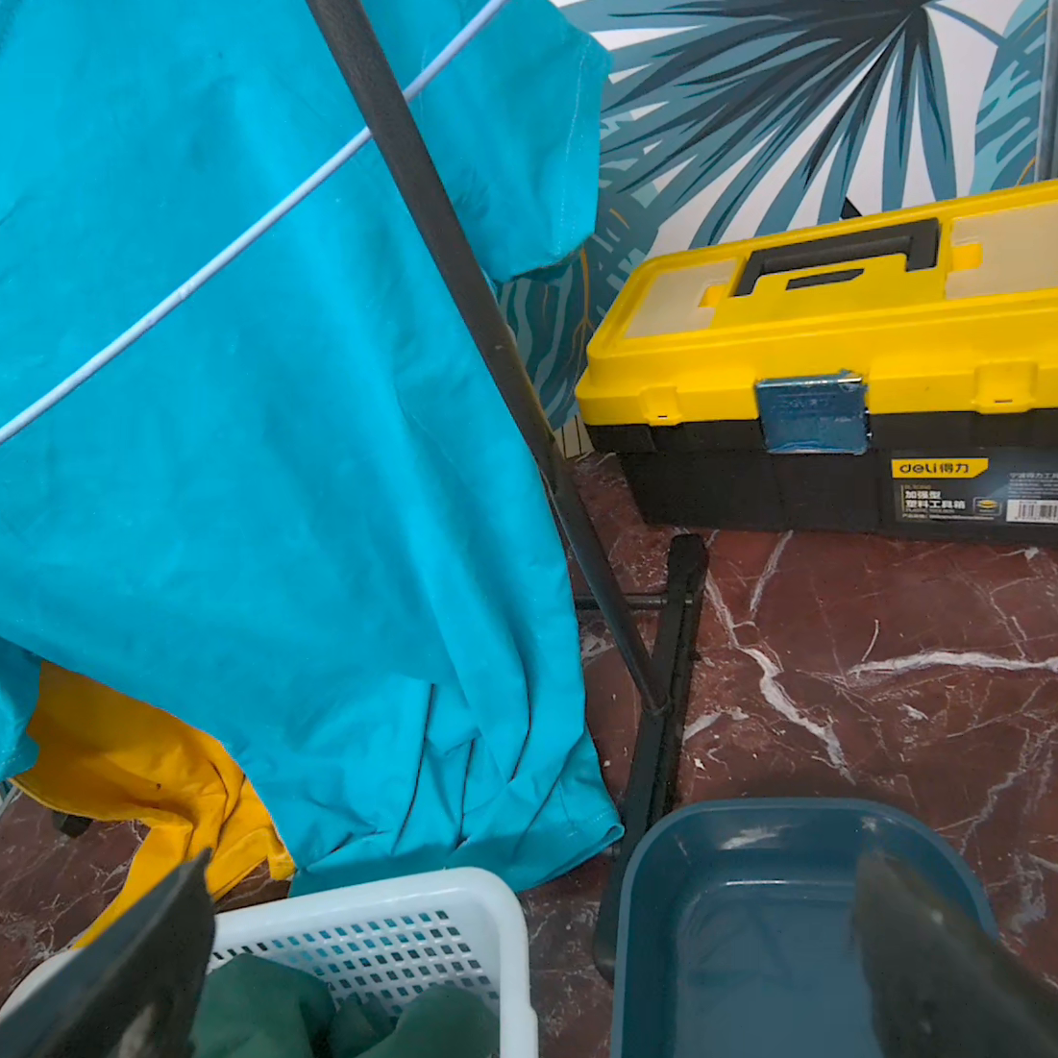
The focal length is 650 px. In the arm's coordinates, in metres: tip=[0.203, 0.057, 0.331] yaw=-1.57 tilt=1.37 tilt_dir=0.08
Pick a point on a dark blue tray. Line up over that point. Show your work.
Dark blue tray: pixel (742, 1022)
Spot straight below the gripper: below the picture
Error right in the picture ~ -0.013 m
Error up in the picture ~ 0.068 m
Picture right, in the arm's axes = (cos(yaw), sin(yaw)) = (cos(-1.57), sin(-1.57)) = (0.001, -1.000)
Picture up, in the arm's axes = (-sin(yaw), cos(yaw)) = (1.000, 0.001)
Move = error right * picture right + error up * picture up = -0.013 * (0.001, -1.000) + 0.068 * (1.000, 0.001) = (0.068, 0.013) m
Goal = tip + move = (0.203, 0.057) + (0.068, 0.013) = (0.271, 0.070) m
Length of the move = sqrt(0.068**2 + 0.013**2) = 0.069 m
Lined up before the move (within 0.02 m)? 0.069 >= 0.02, so no
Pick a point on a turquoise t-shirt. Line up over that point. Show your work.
Turquoise t-shirt: pixel (261, 534)
Spot straight below the gripper: below the picture
Error right in the picture ~ -0.202 m
Error up in the picture ~ 0.247 m
Picture right, in the arm's axes = (cos(yaw), sin(yaw)) = (cos(-1.57), sin(-1.57)) = (0.001, -1.000)
Picture up, in the arm's axes = (-sin(yaw), cos(yaw)) = (1.000, 0.001)
Move = error right * picture right + error up * picture up = -0.202 * (0.001, -1.000) + 0.247 * (1.000, 0.001) = (0.247, 0.202) m
Goal = tip + move = (0.203, 0.057) + (0.247, 0.202) = (0.450, 0.259) m
Length of the move = sqrt(0.247**2 + 0.202**2) = 0.319 m
Lined up before the move (within 0.02 m)? 0.319 >= 0.02, so no
